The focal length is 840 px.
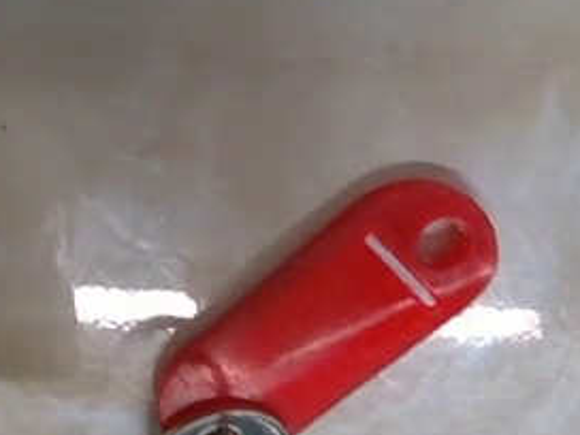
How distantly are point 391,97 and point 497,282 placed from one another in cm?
3.2

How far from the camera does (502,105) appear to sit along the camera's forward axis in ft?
0.33

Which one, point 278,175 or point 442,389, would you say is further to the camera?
point 442,389

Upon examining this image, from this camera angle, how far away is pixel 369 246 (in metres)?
0.10

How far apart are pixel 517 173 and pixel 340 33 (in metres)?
0.03

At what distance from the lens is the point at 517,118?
10.1 centimetres

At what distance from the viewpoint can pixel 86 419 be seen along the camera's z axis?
0.11 m

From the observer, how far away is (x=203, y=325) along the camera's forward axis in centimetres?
10.4

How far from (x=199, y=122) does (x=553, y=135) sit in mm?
43

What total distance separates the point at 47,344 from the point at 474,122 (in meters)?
0.06

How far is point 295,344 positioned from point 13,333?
0.04 meters

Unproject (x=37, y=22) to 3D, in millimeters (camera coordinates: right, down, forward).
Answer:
(-25, -19, 82)

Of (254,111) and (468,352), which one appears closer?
(254,111)

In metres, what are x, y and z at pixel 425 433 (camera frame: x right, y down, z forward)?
(0.019, 0.031, 0.123)

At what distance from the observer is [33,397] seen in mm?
103

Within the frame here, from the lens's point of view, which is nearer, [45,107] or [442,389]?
[45,107]

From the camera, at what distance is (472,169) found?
103 mm

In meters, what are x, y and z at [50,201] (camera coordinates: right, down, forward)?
(-0.027, -0.002, 0.091)

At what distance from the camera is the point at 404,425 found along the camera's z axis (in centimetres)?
12.1

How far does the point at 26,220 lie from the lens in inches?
3.61
